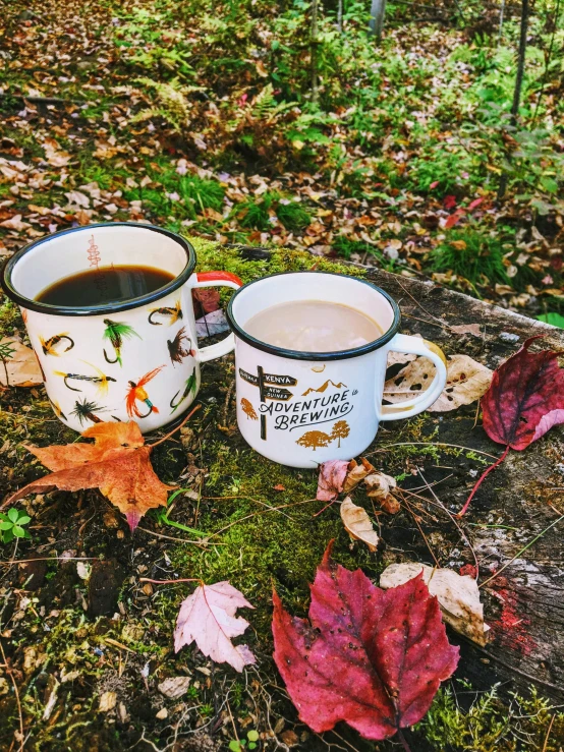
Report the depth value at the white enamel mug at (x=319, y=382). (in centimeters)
It's about 35.9 cm away.

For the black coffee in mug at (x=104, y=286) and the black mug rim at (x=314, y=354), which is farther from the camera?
My answer is the black coffee in mug.

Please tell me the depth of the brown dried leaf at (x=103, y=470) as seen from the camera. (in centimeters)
It's roughly 37.0 cm from the lens.

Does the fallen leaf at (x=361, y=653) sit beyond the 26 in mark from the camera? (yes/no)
no

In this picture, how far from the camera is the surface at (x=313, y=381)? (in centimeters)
It's about 35.9 cm away.

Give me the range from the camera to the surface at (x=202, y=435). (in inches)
Approximately 16.6 in.

